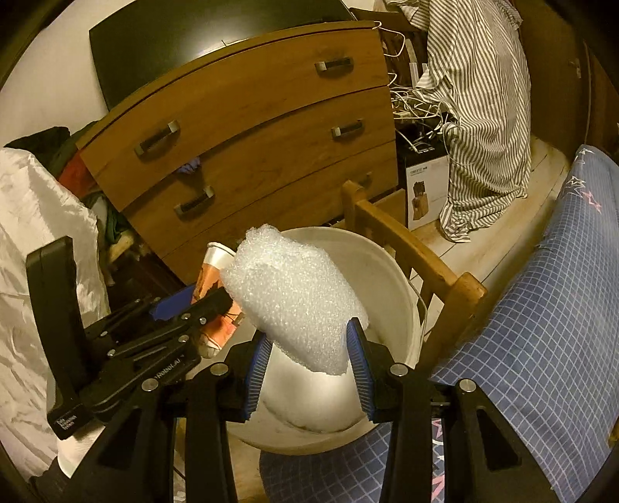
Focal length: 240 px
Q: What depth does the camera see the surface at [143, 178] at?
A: 39.2 centimeters
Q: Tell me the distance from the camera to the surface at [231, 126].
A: 42.2 centimeters
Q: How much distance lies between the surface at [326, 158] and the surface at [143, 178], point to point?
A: 45.0 centimeters
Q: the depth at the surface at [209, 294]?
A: 16.9 centimeters
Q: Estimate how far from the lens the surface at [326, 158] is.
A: 58.0 centimeters
